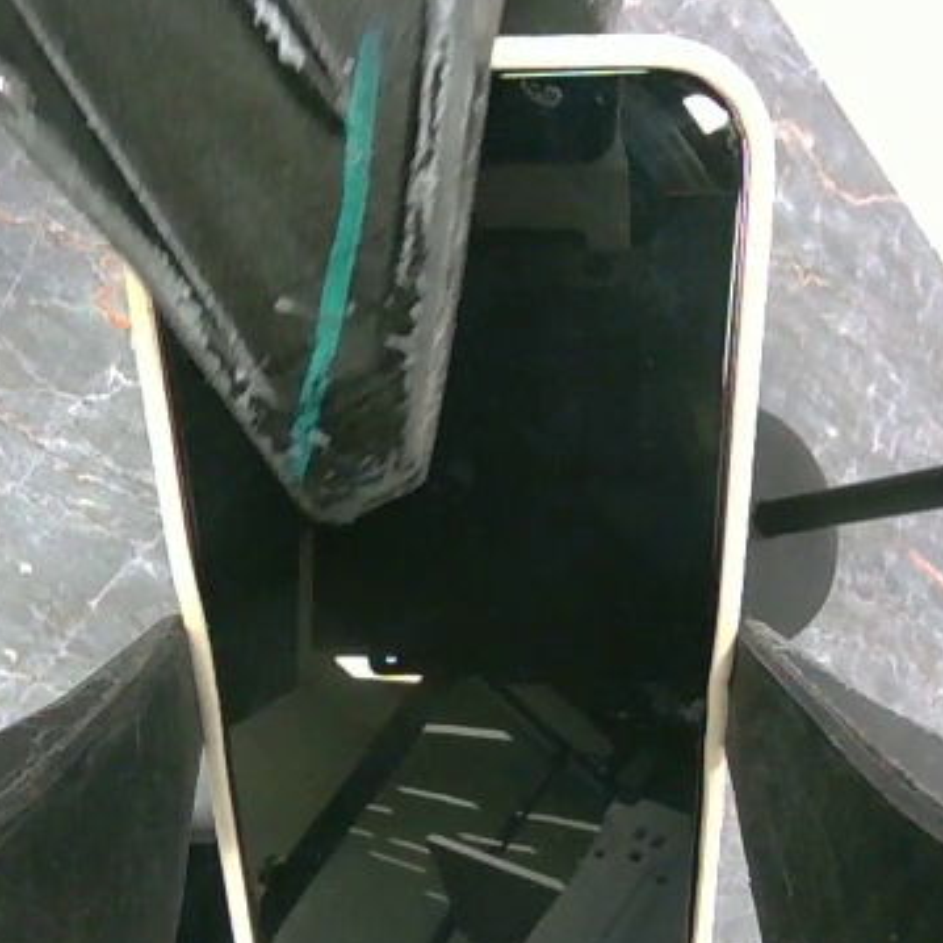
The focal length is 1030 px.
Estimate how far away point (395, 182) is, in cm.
8.8
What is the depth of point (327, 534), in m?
0.131
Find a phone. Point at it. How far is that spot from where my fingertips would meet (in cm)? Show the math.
Where the fingertips would meet: at (470, 642), depth ≈ 14.9 cm
Phone: at (463, 686), depth ≈ 14.1 cm
Forward = object depth - fingertip depth = 14.1 - 14.9 = -0.8 cm
Right of the fingertips ≈ -0.1 cm
Down from the fingertips ≈ 0.5 cm
Distance = √(forward² + right² + down²) = √((-0.8)² + (-0.1)² + 0.5²) = 0.9 cm
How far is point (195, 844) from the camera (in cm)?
31.5
